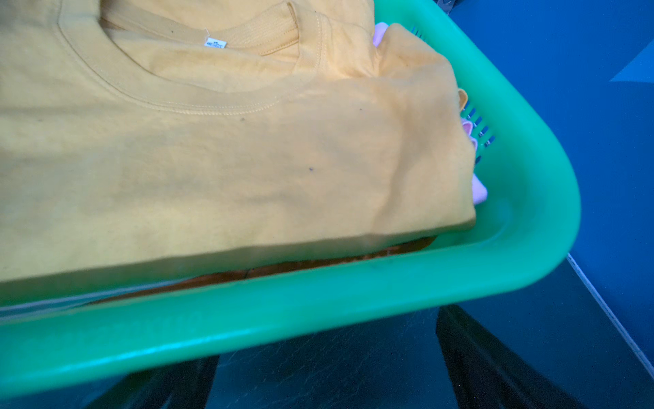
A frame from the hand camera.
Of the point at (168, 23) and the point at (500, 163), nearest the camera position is the point at (500, 163).
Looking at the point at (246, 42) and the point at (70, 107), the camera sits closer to the point at (70, 107).
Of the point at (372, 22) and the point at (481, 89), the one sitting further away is the point at (372, 22).
